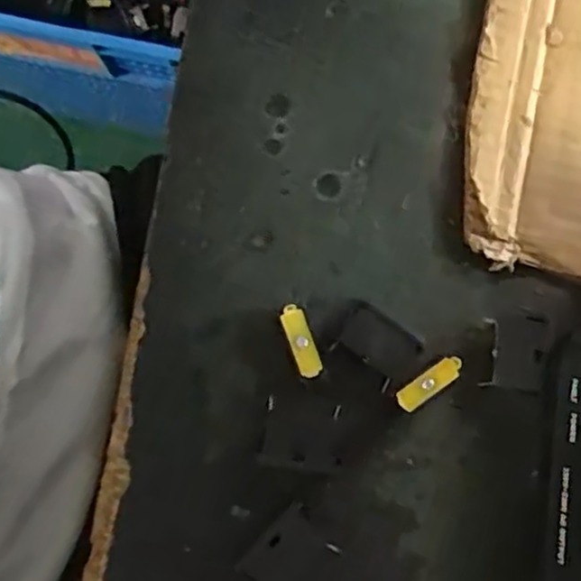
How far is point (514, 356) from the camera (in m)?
0.307
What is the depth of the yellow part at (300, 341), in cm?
28.6
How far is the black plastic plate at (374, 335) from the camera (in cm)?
30.4
